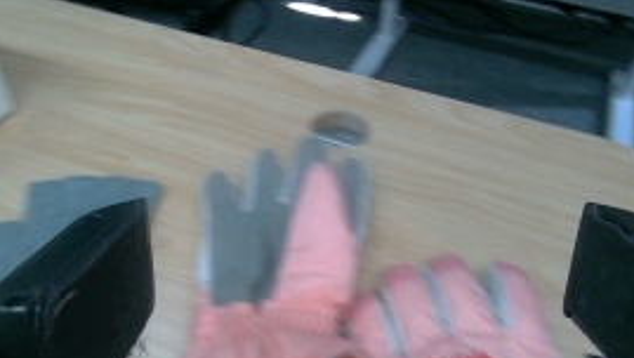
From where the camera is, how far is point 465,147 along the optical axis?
43.0 centimetres

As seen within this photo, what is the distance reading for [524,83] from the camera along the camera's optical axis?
1585 mm

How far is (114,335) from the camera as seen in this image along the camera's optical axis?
0.077m

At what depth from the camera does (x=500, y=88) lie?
155.4cm

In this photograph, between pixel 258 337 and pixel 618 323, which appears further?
pixel 258 337

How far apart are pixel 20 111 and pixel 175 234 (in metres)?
0.200

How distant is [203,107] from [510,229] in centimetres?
27.1

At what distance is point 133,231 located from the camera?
8.3 cm

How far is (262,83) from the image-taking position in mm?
483

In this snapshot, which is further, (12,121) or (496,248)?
(12,121)

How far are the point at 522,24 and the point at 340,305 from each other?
1.853 meters

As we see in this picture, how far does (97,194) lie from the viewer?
35.6cm

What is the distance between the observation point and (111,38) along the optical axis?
52.4 cm

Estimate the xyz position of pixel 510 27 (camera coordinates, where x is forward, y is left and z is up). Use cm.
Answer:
(184.7, -68.2, 53.6)

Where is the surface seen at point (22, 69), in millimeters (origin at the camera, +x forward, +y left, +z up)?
(476, 275, 102)

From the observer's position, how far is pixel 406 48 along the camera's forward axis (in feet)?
5.545

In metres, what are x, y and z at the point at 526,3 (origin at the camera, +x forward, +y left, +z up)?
(1.990, -0.796, 0.666)

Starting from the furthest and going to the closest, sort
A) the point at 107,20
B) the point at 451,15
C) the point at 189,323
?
the point at 451,15 → the point at 107,20 → the point at 189,323

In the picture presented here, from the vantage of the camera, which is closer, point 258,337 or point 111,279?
point 111,279

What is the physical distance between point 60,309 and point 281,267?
225 millimetres

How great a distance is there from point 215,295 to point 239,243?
0.125 ft

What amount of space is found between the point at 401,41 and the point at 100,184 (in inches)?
58.97

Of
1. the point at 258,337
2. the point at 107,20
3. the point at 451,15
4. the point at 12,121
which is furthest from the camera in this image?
the point at 451,15
